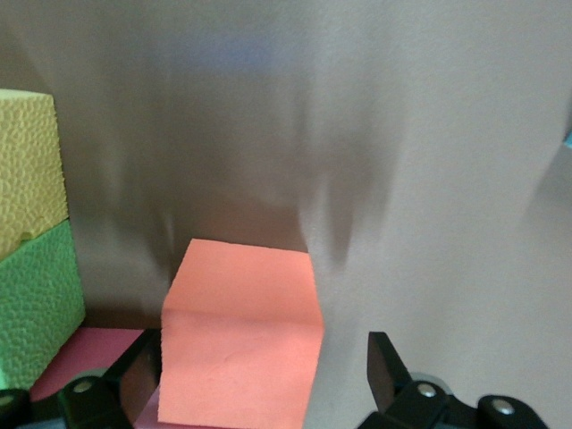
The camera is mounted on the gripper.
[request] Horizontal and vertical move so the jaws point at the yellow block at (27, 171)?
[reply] 0.10 meters left, 0.08 meters up.
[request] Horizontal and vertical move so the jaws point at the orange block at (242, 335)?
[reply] 0.01 meters left, 0.02 meters up.
